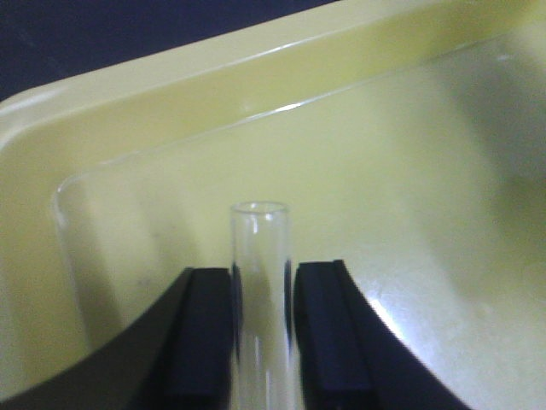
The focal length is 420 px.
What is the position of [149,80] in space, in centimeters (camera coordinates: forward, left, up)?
(16.6, 4.4, 4.2)

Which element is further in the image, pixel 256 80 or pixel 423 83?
pixel 423 83

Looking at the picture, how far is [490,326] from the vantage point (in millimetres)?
177

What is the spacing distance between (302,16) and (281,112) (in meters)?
0.042

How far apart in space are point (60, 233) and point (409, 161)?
0.154 m

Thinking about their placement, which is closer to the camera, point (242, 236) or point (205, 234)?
point (242, 236)

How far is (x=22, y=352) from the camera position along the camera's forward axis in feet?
0.443

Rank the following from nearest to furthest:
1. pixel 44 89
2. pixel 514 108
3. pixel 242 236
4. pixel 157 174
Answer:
pixel 242 236 < pixel 44 89 < pixel 157 174 < pixel 514 108

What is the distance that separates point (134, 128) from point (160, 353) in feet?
0.404

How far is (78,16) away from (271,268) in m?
0.171

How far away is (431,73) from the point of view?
0.691 ft

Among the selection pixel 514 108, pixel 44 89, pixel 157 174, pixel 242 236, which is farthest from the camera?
pixel 514 108

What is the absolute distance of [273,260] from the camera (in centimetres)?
11.4

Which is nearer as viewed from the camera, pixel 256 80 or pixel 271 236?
pixel 271 236

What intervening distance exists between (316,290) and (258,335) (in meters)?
0.028

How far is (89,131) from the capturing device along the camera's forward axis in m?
0.170

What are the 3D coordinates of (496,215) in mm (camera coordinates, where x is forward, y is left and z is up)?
(191, -105, -13)

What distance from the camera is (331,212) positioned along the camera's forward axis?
18.6 cm

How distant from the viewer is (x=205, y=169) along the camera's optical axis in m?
0.188

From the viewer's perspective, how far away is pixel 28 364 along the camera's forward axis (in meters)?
0.135

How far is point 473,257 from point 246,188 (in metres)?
0.104

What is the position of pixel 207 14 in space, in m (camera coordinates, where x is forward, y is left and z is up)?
(0.215, 0.028, 0.088)

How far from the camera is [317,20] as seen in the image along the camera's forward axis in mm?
179
